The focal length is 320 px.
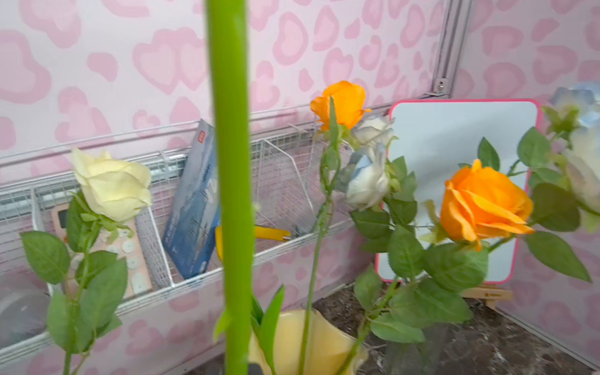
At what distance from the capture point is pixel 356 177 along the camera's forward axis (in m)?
0.379

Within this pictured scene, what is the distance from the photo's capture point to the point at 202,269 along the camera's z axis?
1.234 ft

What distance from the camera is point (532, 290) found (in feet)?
2.619

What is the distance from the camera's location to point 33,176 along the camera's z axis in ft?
1.106

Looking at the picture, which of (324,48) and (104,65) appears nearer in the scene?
(104,65)

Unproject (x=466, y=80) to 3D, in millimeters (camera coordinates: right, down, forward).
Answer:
(344, -214, 787)

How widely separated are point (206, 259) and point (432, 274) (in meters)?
0.238

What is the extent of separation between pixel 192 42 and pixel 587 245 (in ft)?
2.567

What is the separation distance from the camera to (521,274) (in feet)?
2.644

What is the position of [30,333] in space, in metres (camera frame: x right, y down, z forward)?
(-0.274, 0.140, 0.272)

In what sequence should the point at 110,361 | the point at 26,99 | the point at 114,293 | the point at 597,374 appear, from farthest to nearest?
the point at 597,374 > the point at 110,361 > the point at 26,99 > the point at 114,293

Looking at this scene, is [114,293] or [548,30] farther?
[548,30]

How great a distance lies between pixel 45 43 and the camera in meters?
0.308

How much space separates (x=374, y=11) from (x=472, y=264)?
0.469m

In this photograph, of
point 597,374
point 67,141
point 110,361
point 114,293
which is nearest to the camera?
point 114,293

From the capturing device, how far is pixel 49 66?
0.317m

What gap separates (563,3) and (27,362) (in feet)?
3.340

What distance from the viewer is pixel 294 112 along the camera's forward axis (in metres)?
0.563

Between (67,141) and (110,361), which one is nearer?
(67,141)

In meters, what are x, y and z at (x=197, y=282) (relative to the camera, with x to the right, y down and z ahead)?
(-0.124, 0.107, 0.362)

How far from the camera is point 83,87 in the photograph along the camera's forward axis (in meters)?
0.345

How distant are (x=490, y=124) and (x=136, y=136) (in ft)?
2.078

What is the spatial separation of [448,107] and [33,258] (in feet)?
2.235
